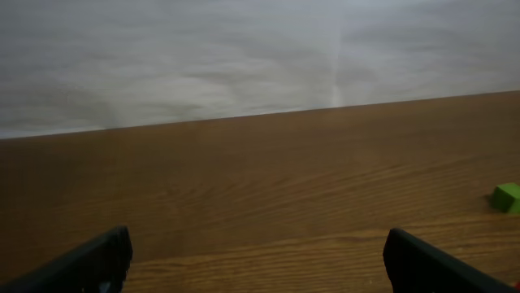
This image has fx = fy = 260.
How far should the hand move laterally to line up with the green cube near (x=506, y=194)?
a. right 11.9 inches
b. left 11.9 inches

a

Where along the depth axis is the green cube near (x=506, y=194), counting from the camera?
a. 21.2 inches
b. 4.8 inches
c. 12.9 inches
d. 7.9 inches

c

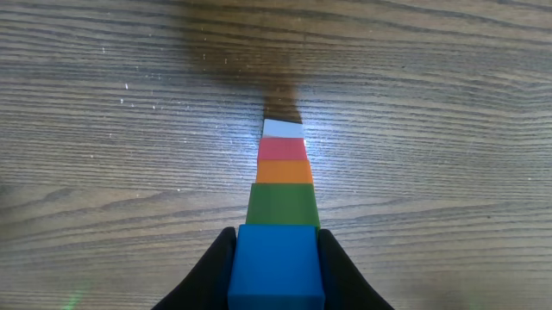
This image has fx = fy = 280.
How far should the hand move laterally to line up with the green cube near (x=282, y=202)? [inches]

right 0.1 inches

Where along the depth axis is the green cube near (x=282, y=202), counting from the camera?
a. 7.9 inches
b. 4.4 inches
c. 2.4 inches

b

